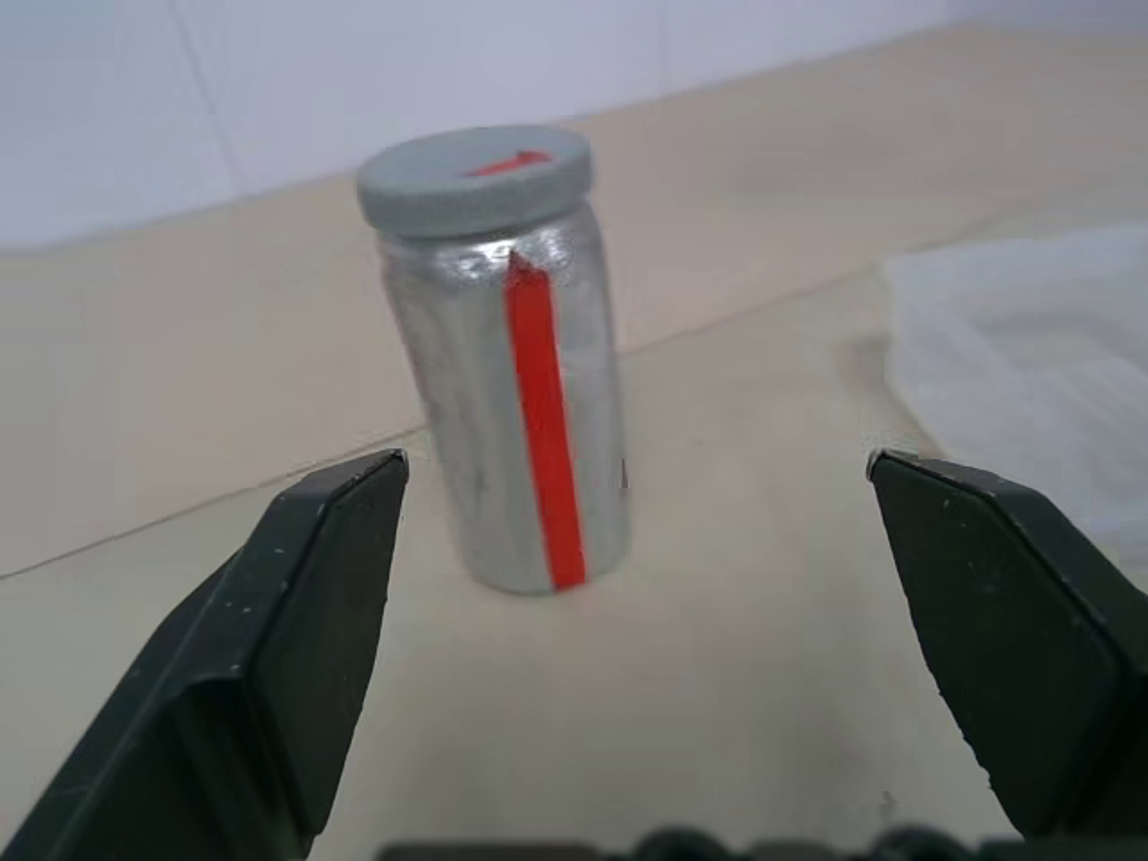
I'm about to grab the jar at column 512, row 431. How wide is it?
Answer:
4.9 centimetres
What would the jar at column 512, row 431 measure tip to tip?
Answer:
12.3 centimetres
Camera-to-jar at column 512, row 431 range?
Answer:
16.9 centimetres
